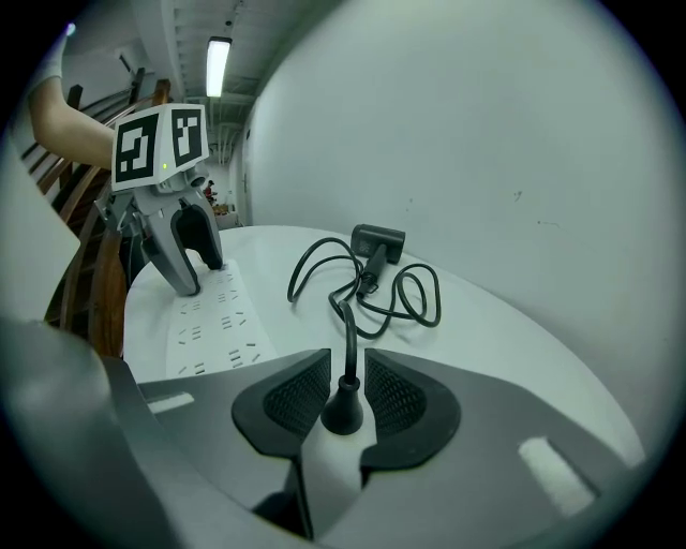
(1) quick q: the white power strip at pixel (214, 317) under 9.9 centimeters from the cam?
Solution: no
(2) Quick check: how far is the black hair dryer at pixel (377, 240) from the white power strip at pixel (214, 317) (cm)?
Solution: That's roughly 30.7 centimeters.
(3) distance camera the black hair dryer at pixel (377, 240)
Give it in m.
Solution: Roughly 0.338 meters from the viewpoint.
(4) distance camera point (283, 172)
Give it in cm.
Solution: The depth is 103.5 centimeters.
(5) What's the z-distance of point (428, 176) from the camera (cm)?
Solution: Somewhere near 33.8 centimeters.
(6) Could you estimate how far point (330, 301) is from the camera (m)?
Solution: The camera is 0.200 meters from point (330, 301).
